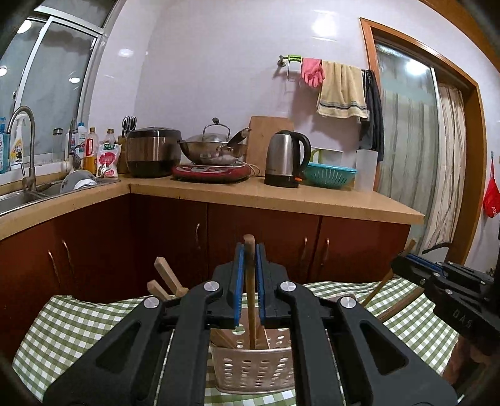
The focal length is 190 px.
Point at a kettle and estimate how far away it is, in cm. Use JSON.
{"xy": [283, 166], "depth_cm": 75.1}
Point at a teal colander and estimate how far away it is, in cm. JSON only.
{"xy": [322, 175], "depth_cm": 81.8}
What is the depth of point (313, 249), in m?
0.593
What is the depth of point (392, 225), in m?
0.524
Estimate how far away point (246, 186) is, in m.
0.718
